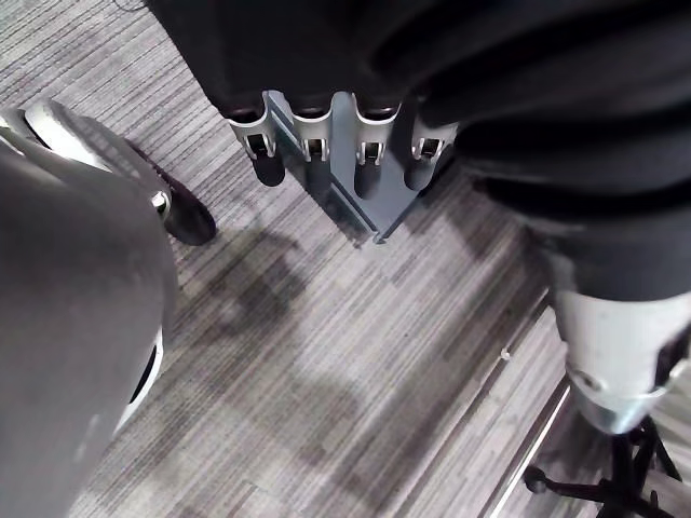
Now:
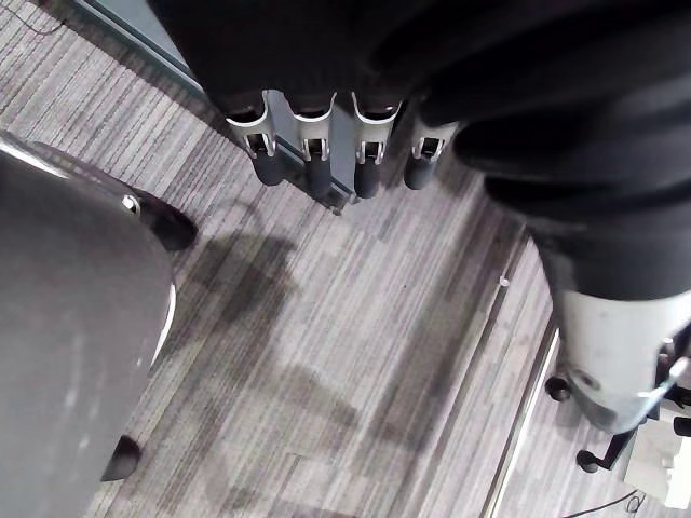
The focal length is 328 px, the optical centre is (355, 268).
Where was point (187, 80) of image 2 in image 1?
hidden
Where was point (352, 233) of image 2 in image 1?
[367, 269]
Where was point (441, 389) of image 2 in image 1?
[417, 450]
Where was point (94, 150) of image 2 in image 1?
[141, 130]
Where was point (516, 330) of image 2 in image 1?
[507, 408]
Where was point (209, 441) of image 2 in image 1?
[169, 447]
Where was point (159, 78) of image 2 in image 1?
hidden
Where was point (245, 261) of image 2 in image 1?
[255, 272]
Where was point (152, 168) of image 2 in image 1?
[192, 161]
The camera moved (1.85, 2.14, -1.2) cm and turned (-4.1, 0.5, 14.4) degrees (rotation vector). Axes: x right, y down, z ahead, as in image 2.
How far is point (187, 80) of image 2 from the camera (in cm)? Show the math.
Same point in image 1: hidden, so can't triangulate
Depth ≈ 44.9 cm
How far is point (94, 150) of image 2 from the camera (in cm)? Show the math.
Same point in image 1: (141, 130)
Lens distortion: small
Without the rotation = (141, 130) rotated by (4.1, -0.5, -14.4) degrees = (99, 162)
Shift in y = 162 - 150 = 12 px
Pixels from centre = 162 - 268 = -106 px
Depth = (focal length × move down - pixels from centre × move ahead) / shift = (328 × 2.14 - (-106) × (-1.2)) / 12 = (701.92 - 127.2) / 12 = 574.72 / 12 = 47.9 cm
